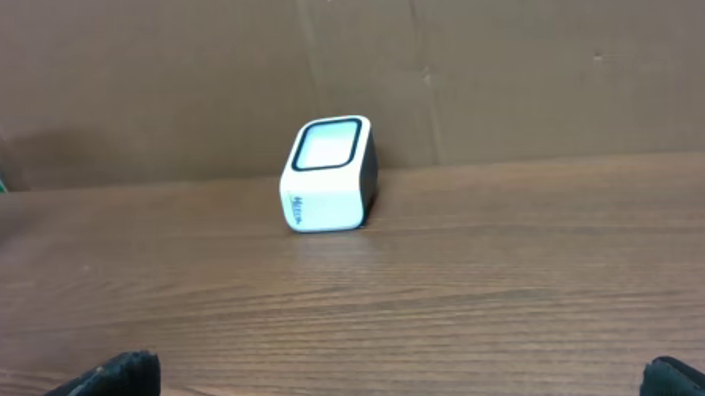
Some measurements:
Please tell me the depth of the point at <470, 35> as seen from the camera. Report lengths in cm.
55.4 cm

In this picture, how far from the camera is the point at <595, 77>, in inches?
20.7 in

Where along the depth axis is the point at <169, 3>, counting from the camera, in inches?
26.7 in

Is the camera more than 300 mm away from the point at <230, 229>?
Yep

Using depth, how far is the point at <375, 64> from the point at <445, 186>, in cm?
17.1 cm

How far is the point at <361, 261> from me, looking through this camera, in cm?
48.0 cm

